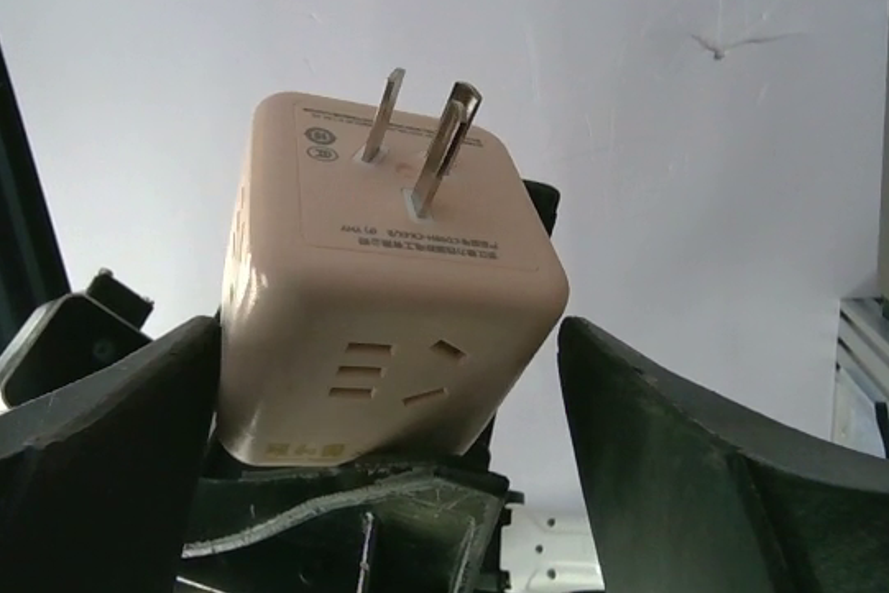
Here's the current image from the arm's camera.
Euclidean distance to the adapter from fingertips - 4.4 cm
